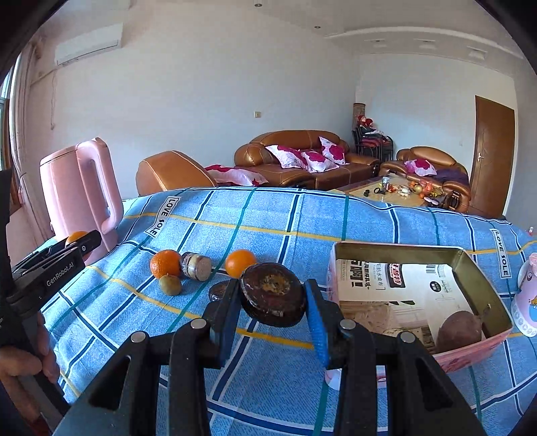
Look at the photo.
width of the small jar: 1.7 in
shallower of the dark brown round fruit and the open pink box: the dark brown round fruit
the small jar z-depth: 9.3 in
